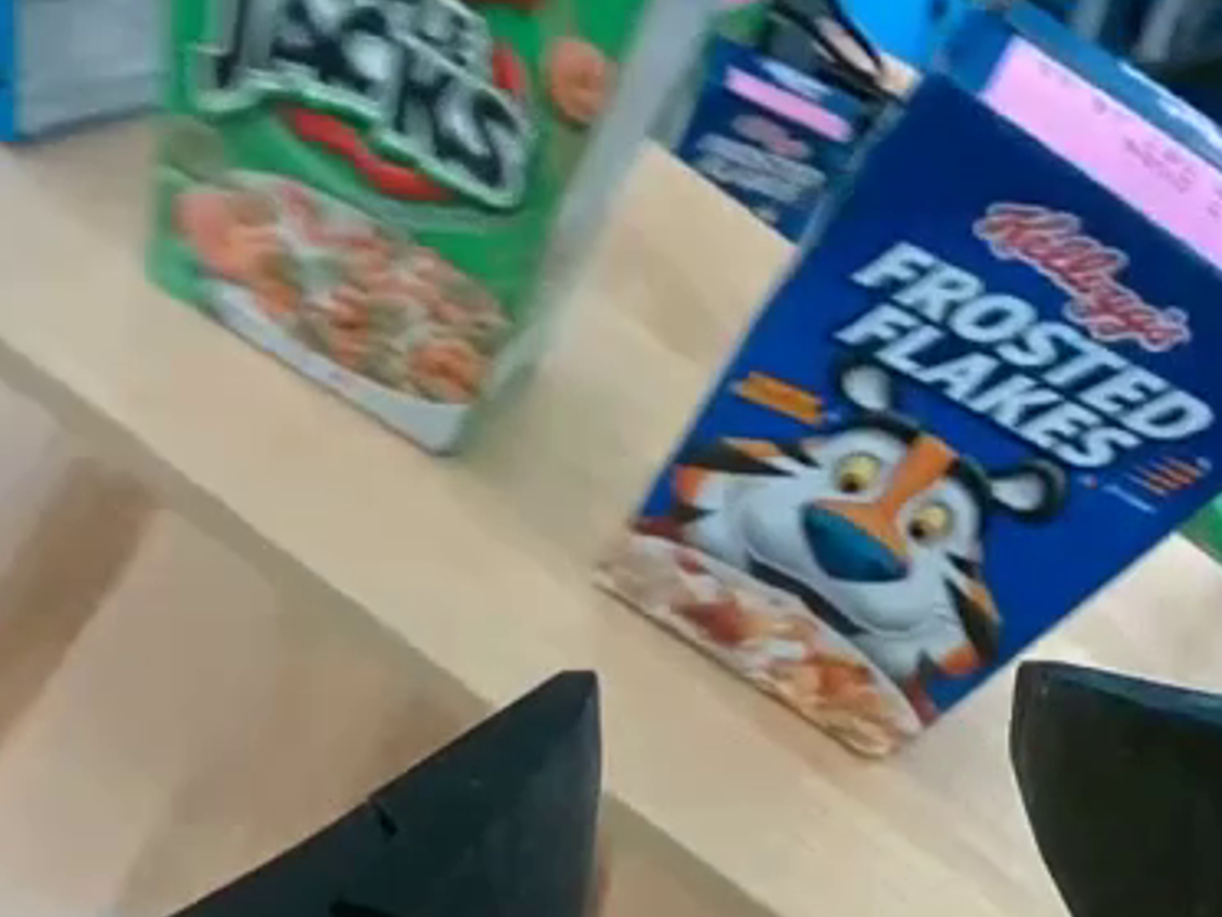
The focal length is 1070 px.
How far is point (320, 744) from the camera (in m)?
0.323
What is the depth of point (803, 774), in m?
0.216
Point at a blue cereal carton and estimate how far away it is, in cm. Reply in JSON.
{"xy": [1059, 330], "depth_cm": 15.5}
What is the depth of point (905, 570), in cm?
19.1
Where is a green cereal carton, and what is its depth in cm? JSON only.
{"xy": [392, 57], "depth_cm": 16.6}
